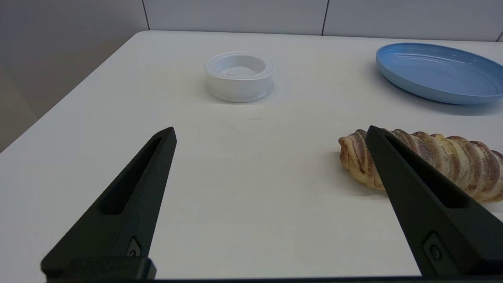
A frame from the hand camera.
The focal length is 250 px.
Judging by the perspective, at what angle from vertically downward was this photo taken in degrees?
49
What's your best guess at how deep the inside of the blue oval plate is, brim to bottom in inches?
0.9
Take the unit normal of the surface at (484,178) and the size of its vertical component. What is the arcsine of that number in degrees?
32
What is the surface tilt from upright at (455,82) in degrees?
88
